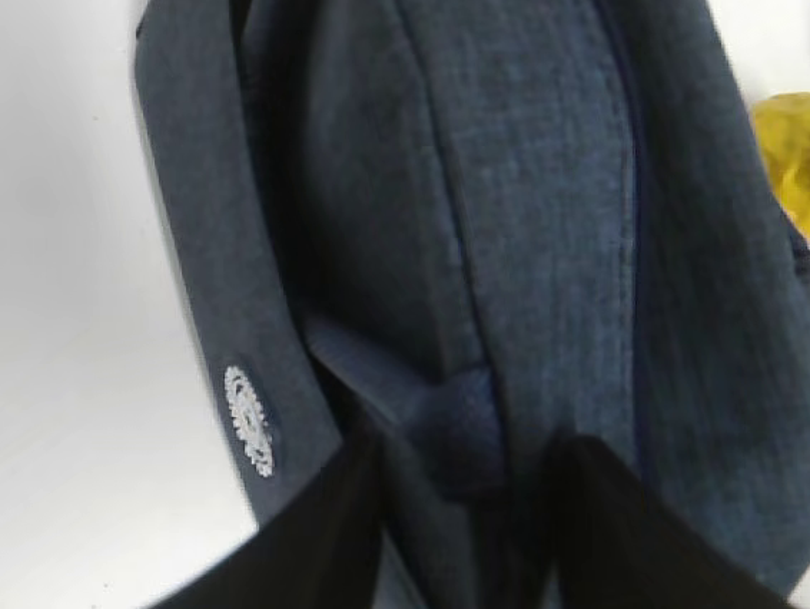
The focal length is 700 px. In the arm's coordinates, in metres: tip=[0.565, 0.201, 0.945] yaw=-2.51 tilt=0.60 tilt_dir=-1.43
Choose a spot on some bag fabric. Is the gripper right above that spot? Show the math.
Bag fabric: at (481, 231)
Going straight down, the gripper lands at: (473, 491)
Offset right in the picture ≈ -0.004 m
Offset up in the picture ≈ 0.042 m
Picture right, in the arm's axes = (cos(yaw), sin(yaw)) = (cos(-2.51), sin(-2.51)) = (-0.807, -0.590)
Picture up, in the arm's axes = (-sin(yaw), cos(yaw)) = (0.590, -0.807)
Move = offset right * picture right + offset up * picture up = -0.004 * (-0.807, -0.590) + 0.042 * (0.590, -0.807) = (0.028, -0.032) m
Target = tip + move = (0.565, 0.201) + (0.028, -0.032) = (0.593, 0.169) m
Distance to move = sqrt(0.028^2 + (-0.032)^2) = 0.043 m
Lined up (within 0.02 m)? 0.043 >= 0.02, so no
